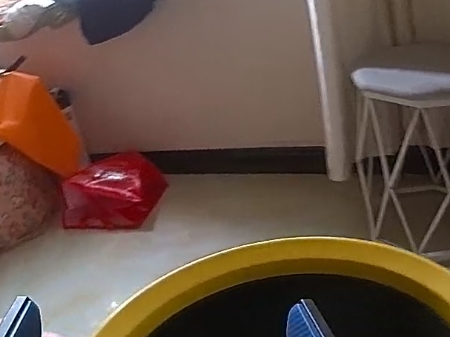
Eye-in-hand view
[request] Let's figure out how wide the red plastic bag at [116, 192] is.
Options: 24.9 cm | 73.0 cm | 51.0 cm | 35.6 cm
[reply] 35.6 cm
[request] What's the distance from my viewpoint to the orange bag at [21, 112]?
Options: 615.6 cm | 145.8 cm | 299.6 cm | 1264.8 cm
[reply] 145.8 cm
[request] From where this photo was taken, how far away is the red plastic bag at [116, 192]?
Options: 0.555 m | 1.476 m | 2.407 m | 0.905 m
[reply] 1.476 m
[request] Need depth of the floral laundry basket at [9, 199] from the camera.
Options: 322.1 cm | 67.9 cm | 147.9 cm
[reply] 147.9 cm
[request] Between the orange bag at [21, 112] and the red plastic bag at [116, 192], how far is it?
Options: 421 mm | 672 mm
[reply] 421 mm
